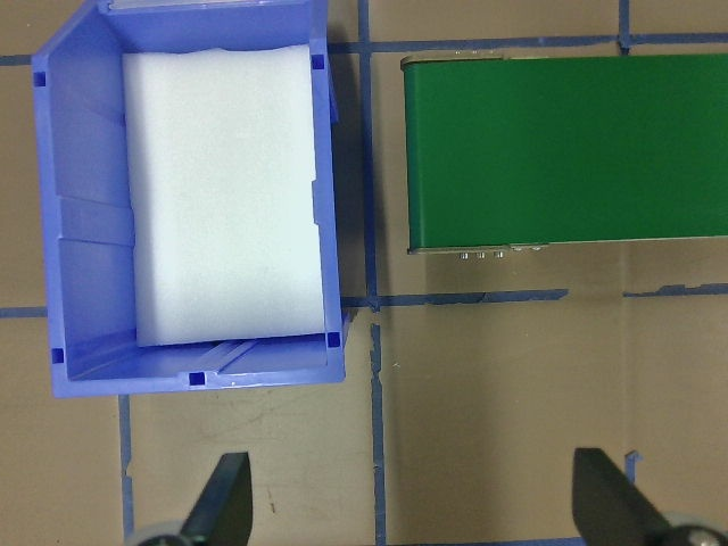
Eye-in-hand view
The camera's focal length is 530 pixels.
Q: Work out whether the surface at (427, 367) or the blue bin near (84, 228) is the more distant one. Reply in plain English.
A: Of the surface at (427, 367) and the blue bin near (84, 228), the more distant from the viewpoint is the surface at (427, 367).
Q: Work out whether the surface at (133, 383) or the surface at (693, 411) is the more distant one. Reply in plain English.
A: Of the surface at (133, 383) and the surface at (693, 411), the more distant from the viewpoint is the surface at (693, 411).
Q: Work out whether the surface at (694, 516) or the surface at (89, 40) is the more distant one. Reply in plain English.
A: Of the surface at (694, 516) and the surface at (89, 40), the more distant from the viewpoint is the surface at (694, 516).
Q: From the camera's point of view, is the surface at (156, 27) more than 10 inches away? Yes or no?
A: Yes
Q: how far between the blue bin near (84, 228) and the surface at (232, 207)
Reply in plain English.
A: The vector from the blue bin near (84, 228) to the surface at (232, 207) has a length of 4.6 inches.
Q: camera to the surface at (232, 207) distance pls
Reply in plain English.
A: The camera depth at the surface at (232, 207) is 17.9 inches.
